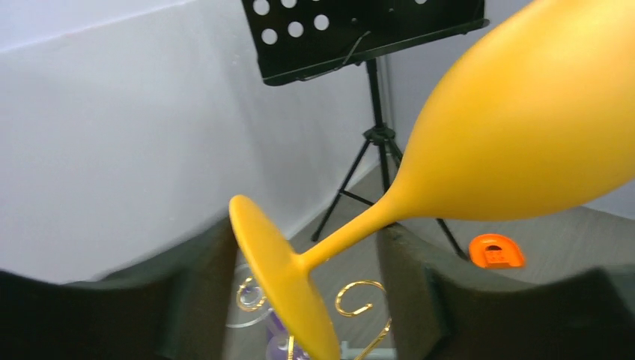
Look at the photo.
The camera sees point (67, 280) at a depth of 56 centimeters.
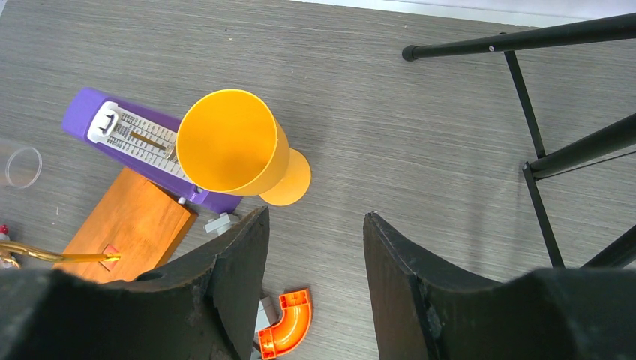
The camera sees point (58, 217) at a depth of 45 centimeters.
